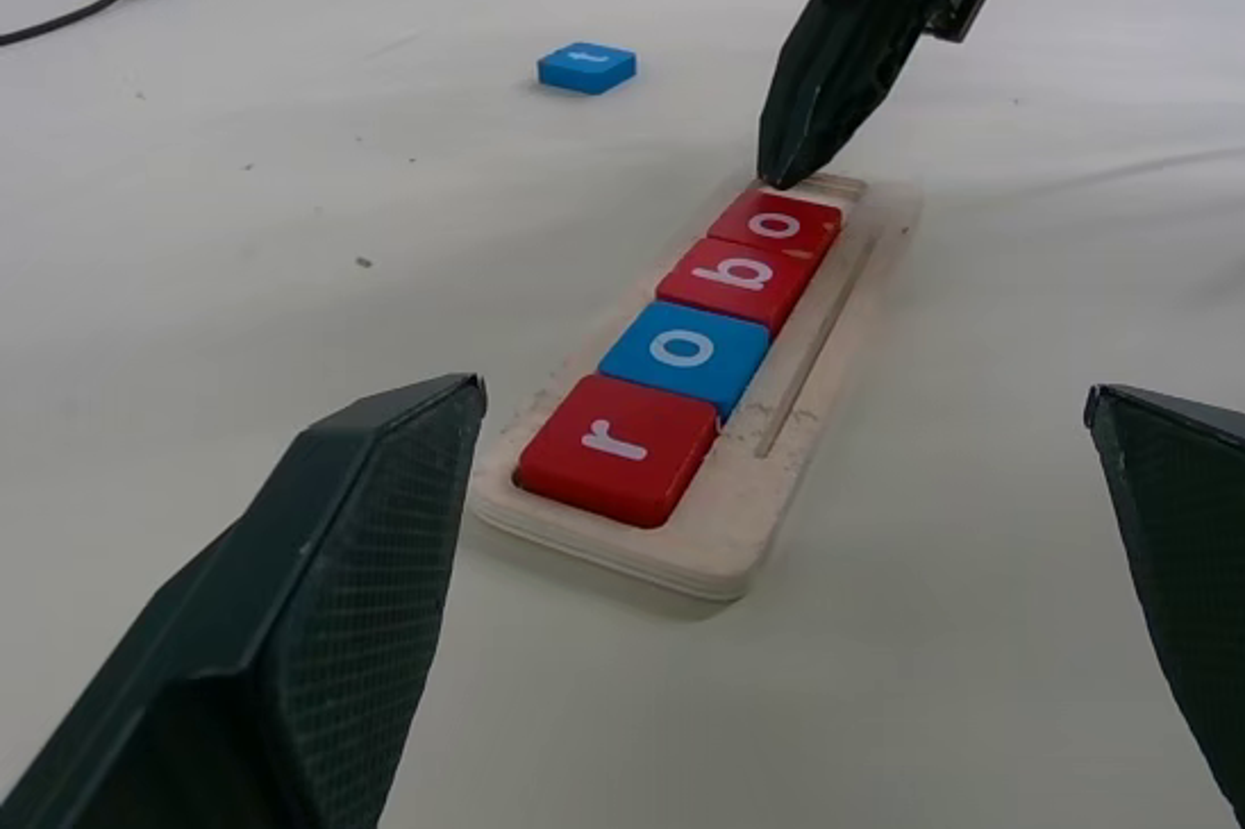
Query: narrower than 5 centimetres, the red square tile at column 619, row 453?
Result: yes
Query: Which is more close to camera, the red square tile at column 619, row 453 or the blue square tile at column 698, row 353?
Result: the red square tile
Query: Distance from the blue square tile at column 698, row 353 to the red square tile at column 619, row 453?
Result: about 3.7 centimetres
